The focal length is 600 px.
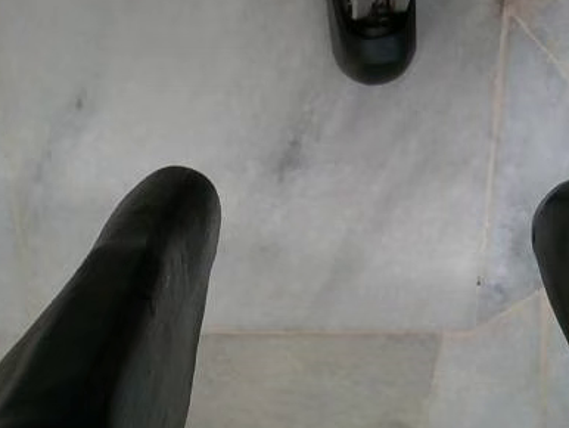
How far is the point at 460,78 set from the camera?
1.685 ft

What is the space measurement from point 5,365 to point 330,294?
20.70 inches

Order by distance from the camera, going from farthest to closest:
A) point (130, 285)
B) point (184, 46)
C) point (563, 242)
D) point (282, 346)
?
point (282, 346) > point (184, 46) > point (563, 242) > point (130, 285)

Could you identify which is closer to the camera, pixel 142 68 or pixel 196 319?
pixel 196 319

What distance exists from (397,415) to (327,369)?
0.09 metres

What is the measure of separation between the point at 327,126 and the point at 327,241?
0.11 metres

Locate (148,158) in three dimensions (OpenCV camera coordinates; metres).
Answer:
(-0.124, -0.051, 0.559)

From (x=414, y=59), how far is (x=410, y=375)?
0.32 meters

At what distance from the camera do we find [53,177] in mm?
574

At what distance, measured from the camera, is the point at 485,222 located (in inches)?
21.84

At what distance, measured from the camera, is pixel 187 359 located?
0.301ft

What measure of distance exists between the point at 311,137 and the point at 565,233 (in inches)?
17.89

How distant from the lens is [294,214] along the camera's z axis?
0.56m

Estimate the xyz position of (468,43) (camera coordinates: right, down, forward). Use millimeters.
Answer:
(161, -149, 503)

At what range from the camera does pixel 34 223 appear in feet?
1.95

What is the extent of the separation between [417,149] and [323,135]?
0.09 metres

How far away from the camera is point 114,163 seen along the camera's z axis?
22.21 inches

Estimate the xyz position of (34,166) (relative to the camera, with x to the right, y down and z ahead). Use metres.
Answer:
(-0.229, -0.045, 0.571)

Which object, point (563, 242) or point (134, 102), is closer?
point (563, 242)

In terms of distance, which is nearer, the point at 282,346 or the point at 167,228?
the point at 167,228

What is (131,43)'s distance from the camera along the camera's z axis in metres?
0.52

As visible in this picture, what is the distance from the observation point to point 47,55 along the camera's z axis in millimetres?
527

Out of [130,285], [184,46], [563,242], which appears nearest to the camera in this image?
[130,285]
